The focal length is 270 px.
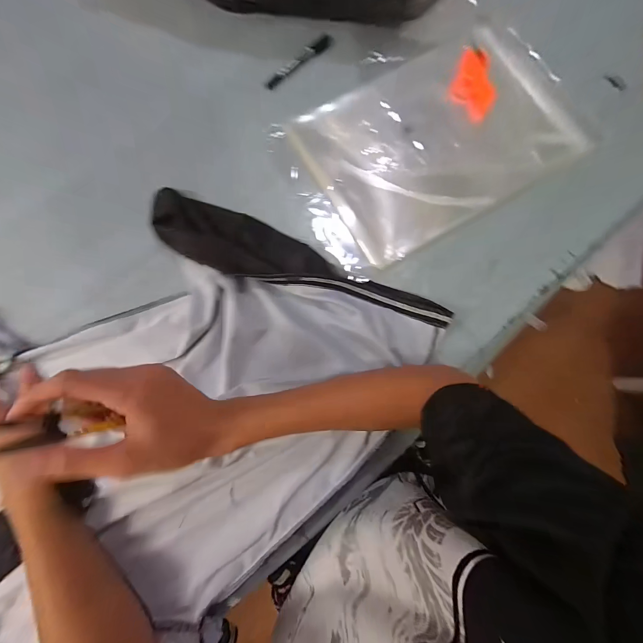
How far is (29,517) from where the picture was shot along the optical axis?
0.281 metres

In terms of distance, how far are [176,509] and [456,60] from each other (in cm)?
75.0

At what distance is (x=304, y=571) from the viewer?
336 millimetres

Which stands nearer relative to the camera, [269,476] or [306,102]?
[269,476]

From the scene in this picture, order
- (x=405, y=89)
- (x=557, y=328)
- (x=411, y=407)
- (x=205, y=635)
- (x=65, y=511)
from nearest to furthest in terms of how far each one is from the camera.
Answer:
(x=411, y=407) < (x=65, y=511) < (x=205, y=635) < (x=405, y=89) < (x=557, y=328)

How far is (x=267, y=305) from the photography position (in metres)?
0.353

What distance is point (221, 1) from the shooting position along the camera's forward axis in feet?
1.451

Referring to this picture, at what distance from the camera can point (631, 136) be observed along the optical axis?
1.599ft

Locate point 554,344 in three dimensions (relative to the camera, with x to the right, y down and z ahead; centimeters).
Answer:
(103.5, 10.2, 121.6)

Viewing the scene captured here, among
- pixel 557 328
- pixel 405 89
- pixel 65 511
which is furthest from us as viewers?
pixel 557 328

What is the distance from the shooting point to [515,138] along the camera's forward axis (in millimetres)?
421

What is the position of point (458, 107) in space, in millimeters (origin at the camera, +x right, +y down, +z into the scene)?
(215, -336, 430)

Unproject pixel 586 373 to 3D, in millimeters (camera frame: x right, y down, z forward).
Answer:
(1078, 213, 1115)

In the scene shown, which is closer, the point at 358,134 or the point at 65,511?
the point at 65,511

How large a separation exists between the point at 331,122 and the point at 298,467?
0.489 metres

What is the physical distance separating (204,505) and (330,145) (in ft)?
1.691

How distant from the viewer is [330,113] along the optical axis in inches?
16.56

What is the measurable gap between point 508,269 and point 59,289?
647 millimetres

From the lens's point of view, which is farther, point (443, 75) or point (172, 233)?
point (443, 75)

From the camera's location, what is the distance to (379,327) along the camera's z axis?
0.347 metres

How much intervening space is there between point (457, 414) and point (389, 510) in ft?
0.379

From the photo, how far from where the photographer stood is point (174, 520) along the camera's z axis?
0.322 metres

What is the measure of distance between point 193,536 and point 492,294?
48.5 centimetres
